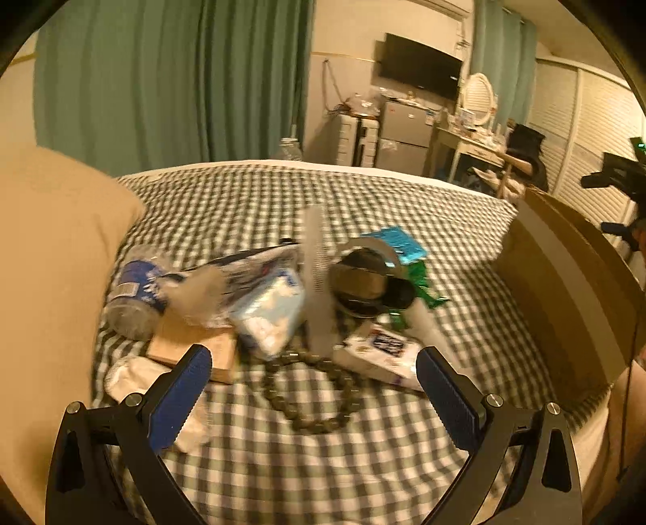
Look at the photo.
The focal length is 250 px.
How far away from the viewer does the white tube located at (431, 331) sit? Tell me briefly.
21.8 centimetres, roughly.

which is deeper the checkered bed located at (283, 465) or the tissue pack located at (271, 311)
Answer in a sentence.
The farther one is the tissue pack.

How far back from the lens is the spot at pixel (392, 75)? Answer in a sentence.
The camera is 143.6 centimetres from the spot at pixel (392, 75).

